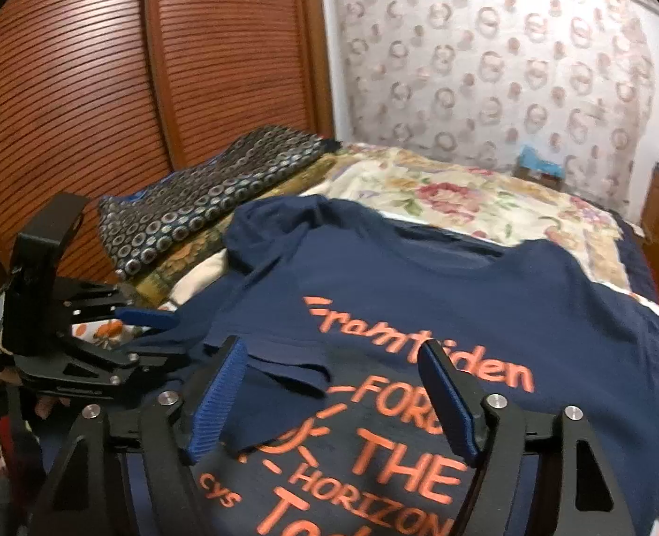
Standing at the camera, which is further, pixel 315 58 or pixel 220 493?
pixel 315 58

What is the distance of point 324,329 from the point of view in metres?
0.23

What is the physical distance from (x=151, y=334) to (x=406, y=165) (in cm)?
126.4

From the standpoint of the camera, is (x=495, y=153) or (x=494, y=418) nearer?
(x=494, y=418)

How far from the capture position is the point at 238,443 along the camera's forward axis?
15.2 cm

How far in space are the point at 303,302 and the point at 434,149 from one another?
2025 mm

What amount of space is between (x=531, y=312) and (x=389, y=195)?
0.89 meters

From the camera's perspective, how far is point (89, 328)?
245 mm

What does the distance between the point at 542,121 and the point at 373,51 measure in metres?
1.28

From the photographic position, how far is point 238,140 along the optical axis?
43.3 cm

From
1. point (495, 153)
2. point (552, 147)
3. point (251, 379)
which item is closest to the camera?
point (251, 379)

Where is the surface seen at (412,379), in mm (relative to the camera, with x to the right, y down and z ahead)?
(56, 75, 180)

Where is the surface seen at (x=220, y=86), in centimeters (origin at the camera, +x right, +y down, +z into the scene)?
(-37.5, -62.0, 79.9)

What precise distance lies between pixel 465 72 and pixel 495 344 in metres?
1.97

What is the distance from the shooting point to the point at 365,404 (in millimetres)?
170

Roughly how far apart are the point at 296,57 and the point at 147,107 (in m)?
0.70

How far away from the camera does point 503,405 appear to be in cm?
6.5

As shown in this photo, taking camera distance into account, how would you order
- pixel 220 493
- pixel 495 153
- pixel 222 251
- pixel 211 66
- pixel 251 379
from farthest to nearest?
pixel 495 153
pixel 211 66
pixel 222 251
pixel 251 379
pixel 220 493

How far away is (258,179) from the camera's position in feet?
1.01

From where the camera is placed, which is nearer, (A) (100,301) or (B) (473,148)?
(A) (100,301)

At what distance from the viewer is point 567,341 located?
0.17m

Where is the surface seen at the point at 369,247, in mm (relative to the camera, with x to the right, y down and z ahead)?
(42, -22, 298)

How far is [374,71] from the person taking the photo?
1.76m
